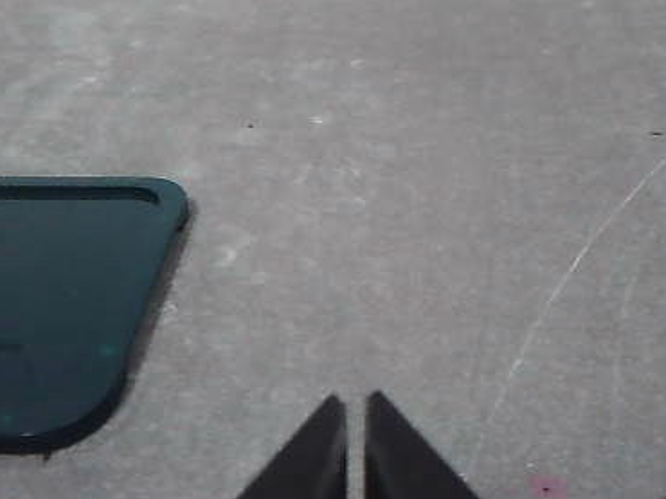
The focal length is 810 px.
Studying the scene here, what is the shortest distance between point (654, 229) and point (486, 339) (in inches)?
4.46

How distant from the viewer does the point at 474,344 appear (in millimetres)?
306

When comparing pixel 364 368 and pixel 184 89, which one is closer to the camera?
pixel 364 368

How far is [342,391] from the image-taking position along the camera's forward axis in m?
0.288

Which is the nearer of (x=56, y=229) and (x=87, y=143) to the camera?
(x=56, y=229)

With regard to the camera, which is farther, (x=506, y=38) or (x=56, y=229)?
(x=506, y=38)

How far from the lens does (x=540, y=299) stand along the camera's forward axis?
326mm

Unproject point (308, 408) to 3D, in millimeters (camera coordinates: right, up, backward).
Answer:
(-8, -55, -282)

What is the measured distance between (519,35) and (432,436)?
1.237ft

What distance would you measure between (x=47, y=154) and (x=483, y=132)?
235mm

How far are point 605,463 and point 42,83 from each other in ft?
1.312

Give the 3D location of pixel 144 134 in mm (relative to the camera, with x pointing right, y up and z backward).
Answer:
(-104, 64, -448)

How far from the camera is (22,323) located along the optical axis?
31.4cm

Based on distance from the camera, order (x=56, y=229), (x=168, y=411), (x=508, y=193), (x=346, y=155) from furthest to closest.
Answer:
(x=346, y=155), (x=508, y=193), (x=56, y=229), (x=168, y=411)

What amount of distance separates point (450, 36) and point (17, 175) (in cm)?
30.5

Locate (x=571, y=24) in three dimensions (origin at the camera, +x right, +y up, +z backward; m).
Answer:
(0.173, 0.163, -0.580)

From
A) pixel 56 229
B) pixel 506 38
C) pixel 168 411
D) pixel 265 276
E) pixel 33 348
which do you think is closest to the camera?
pixel 168 411

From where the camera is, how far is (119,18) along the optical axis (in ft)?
1.958

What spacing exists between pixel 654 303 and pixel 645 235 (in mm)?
49

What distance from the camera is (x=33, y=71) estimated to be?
20.48 inches

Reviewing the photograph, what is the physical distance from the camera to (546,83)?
0.496 m

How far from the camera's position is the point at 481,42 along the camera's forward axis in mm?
553

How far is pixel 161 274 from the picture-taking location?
0.337 m
